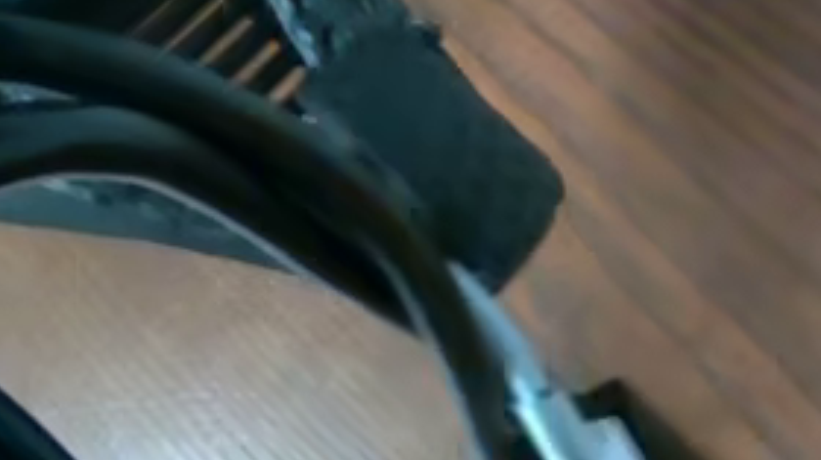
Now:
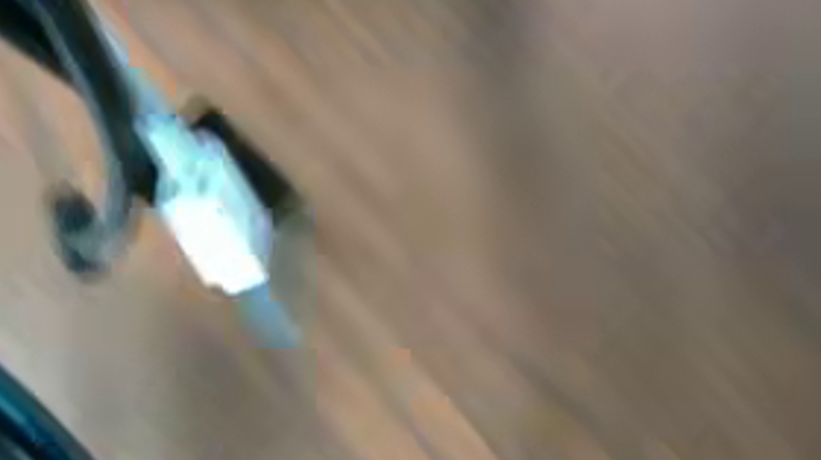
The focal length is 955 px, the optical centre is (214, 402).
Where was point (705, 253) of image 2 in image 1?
out of view
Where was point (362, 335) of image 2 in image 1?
[627, 260]
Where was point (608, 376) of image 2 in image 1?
out of view
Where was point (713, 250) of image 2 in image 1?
out of view
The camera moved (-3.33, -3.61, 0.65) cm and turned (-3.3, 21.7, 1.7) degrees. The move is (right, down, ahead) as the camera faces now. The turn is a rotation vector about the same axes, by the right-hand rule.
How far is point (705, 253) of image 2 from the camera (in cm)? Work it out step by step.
Same point in image 1: out of view, so can't triangulate
Estimated depth ≈ 26.7 cm
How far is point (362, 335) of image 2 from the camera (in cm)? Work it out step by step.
Same point in image 1: (627, 260)
Lens distortion: small
Corrected for the turn = (627, 260) rotated by (3.3, -21.7, -1.7) degrees = (239, 210)
Shift in y = 210 - 335 = -125 px
Pixels from centre = 210 - 402 = -192 px
Depth = (focal length * move down - pixels from centre * move ahead) / shift = (955 * (-3.61) - (-192) * 0.65) / (-125) = (-3447.55 - (-124.8)) / (-125) = -3322.75 / (-125) = 26.6 cm
